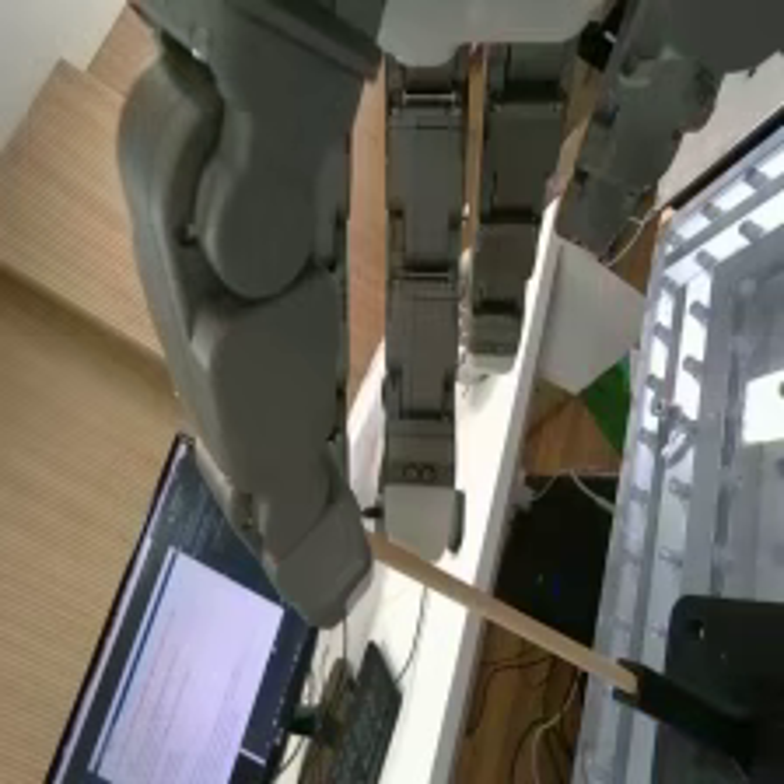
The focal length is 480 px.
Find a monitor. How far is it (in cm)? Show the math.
Location: (183, 666)
Edges: (113, 608), (303, 681)
Span in pixels = √((303 − 113)² + (681 − 608)²) = 204 px
Real span ≈ 32.5 cm
Distance from the camera = focal length × real span / span in pixels = 480 × 32.5 / 204 = 76.5 cm
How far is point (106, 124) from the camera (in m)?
2.450
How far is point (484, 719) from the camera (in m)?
1.591
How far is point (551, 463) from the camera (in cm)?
184.9
